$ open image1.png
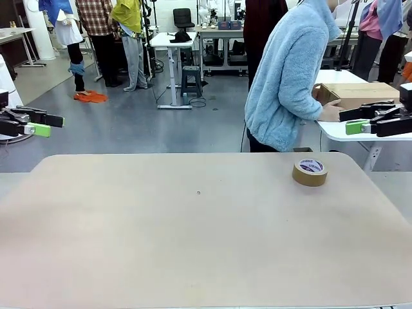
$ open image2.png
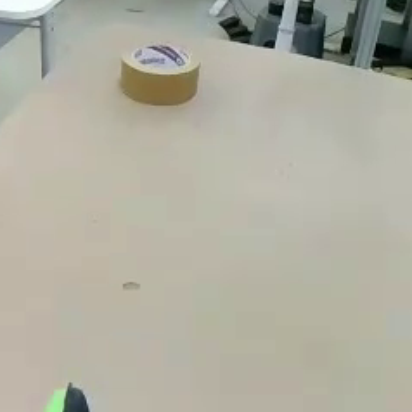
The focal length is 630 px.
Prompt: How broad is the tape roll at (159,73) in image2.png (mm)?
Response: Close to 107 mm.

